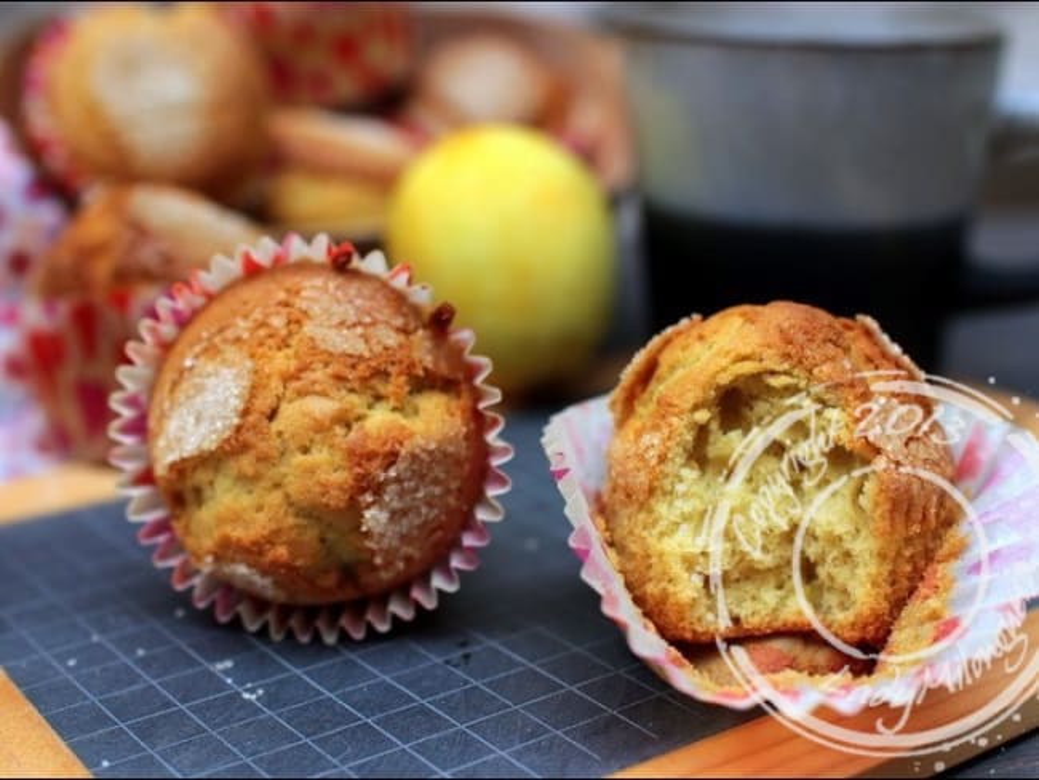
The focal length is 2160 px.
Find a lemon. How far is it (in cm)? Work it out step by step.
Location: (509, 246)
Opposite edges: (448, 138), (579, 365)
Size in pixels = sqrt((579 - 448)^2 + (365 - 138)^2) = 262 px
Physical size ≈ 5.9 cm
Distance = focal length * physical size / size in pixels = 2160 * 5.9 / 262 = 48.6 cm
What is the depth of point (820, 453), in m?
0.34
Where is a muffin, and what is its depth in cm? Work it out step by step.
Location: (317, 435)
Opposite edges: (262, 272), (368, 595)
Size in pixels = sqrt((368 - 262)^2 + (595 - 272)^2) = 340 px
Physical size ≈ 5.7 cm
Distance = focal length * physical size / size in pixels = 2160 * 5.7 / 340 = 36.2 cm
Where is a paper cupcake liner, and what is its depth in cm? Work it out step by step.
Location: (159, 513)
Opposite edges: (159, 302), (411, 619)
Size in pixels = sqrt((411 - 159)^2 + (619 - 302)^2) = 405 px
Physical size ≈ 7.1 cm
Distance = focal length * physical size / size in pixels = 2160 * 7.1 / 405 = 37.9 cm
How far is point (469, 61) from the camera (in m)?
0.56
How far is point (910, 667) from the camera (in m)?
0.33
